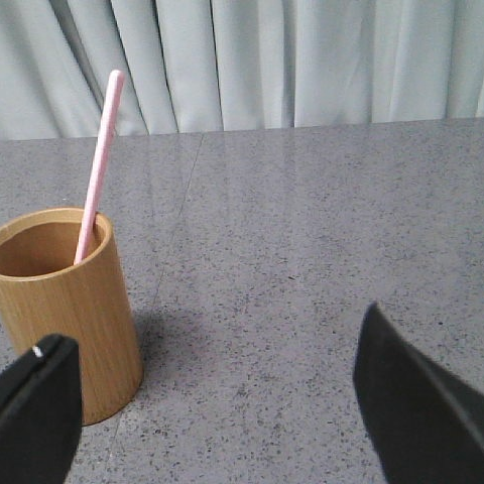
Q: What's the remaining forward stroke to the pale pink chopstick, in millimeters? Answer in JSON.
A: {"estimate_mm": 230}
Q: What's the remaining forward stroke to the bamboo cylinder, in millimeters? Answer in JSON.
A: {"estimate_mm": 153}
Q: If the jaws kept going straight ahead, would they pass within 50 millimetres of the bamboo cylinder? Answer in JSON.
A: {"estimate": false}
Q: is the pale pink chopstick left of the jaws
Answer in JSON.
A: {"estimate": true}
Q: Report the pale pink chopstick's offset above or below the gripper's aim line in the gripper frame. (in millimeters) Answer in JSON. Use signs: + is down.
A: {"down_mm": -51}
